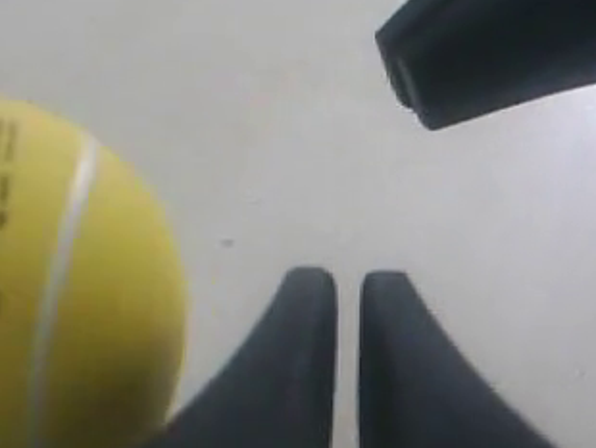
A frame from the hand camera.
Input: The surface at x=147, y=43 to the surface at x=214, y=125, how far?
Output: 8 cm
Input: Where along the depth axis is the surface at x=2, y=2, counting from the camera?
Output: 48 cm
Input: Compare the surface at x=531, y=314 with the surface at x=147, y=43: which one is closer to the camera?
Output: the surface at x=531, y=314
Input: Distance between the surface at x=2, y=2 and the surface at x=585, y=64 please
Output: 38 cm
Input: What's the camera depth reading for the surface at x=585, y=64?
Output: 16 cm
